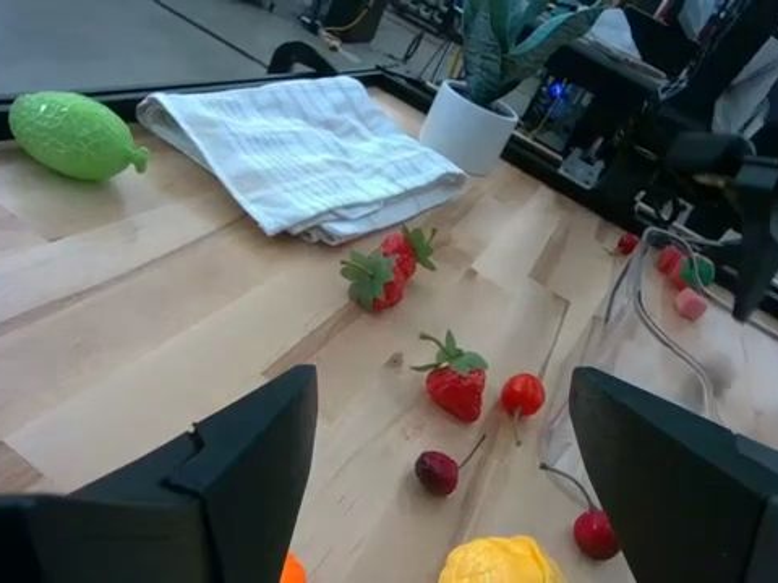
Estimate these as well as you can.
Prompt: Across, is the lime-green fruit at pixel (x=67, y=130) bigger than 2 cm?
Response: Yep

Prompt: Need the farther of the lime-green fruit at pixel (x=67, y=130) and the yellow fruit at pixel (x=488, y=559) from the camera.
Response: The lime-green fruit

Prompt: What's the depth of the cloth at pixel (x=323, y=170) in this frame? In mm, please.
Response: ~409 mm

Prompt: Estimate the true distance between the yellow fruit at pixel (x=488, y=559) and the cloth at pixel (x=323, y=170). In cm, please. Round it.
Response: ~31 cm

